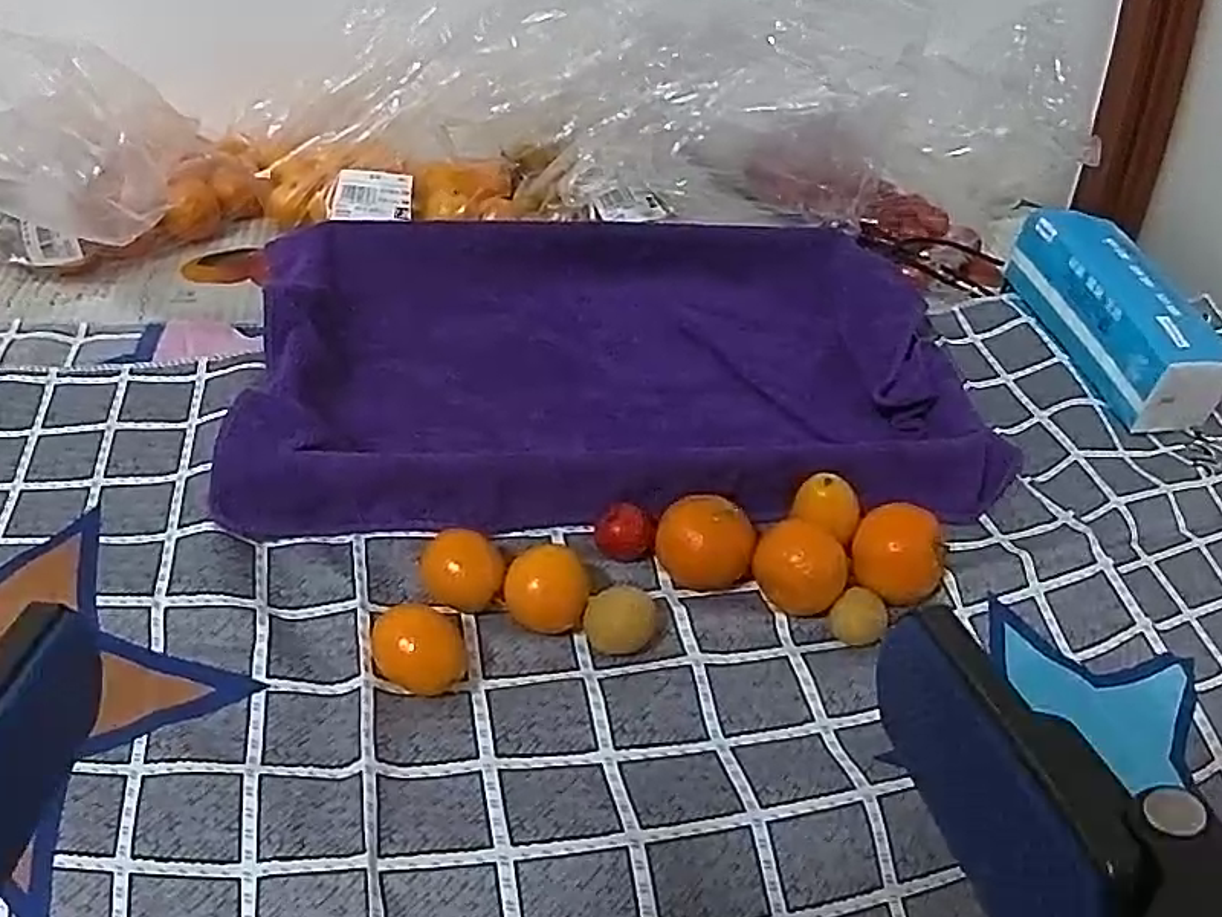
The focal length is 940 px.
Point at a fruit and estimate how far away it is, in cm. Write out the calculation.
Location: (706, 543)
Edge pixels: (654, 543), (758, 543)
Size in pixels = 758 - 654 = 104 px
True size ~ 4.3 cm
Distance = focal length * true size / size in pixels = 940 * 4.3 / 104 = 38.9 cm
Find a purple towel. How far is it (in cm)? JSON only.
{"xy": [582, 355], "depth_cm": 50.3}
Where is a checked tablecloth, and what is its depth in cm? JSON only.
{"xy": [509, 890], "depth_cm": 26.0}
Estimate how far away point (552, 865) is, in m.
0.268
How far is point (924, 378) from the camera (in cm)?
44.7
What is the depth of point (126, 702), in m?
0.313
